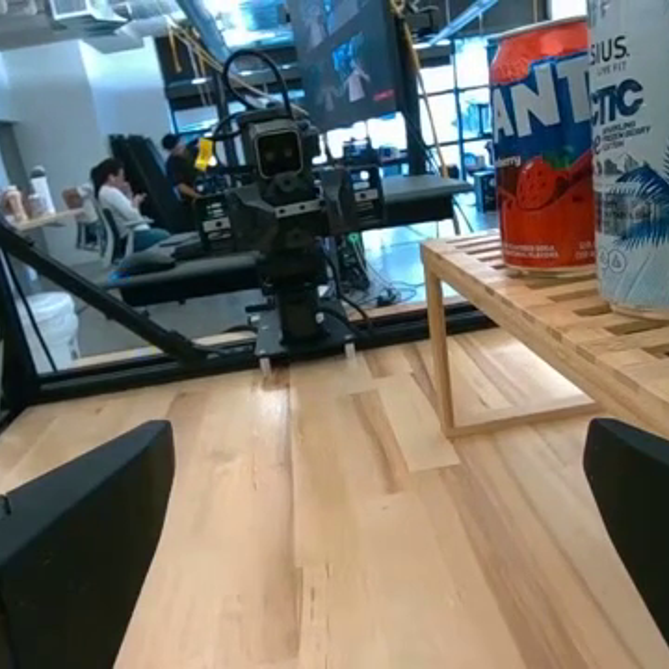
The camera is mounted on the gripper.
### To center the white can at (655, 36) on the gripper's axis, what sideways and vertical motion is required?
right: 99 millimetres, up: 80 millimetres

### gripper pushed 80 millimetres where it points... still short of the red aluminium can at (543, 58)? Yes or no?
yes

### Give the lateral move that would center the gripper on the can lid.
right: 75 millimetres

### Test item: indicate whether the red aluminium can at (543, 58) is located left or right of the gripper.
right

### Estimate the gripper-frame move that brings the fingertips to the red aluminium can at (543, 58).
right: 89 millimetres, up: 80 millimetres, forward: 212 millimetres

